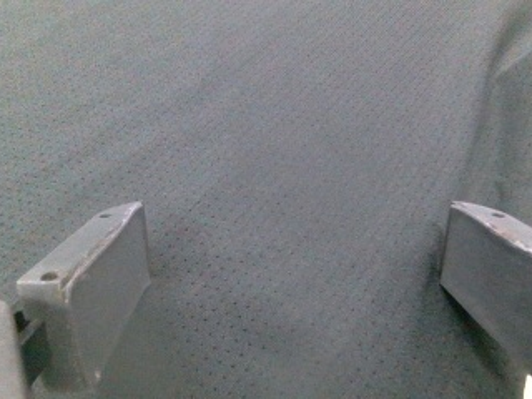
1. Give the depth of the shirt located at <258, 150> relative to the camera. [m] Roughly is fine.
approx. 0.14 meters
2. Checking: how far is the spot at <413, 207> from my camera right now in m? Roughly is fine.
approx. 0.13 meters
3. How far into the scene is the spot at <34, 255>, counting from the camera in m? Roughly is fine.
approx. 0.11 meters
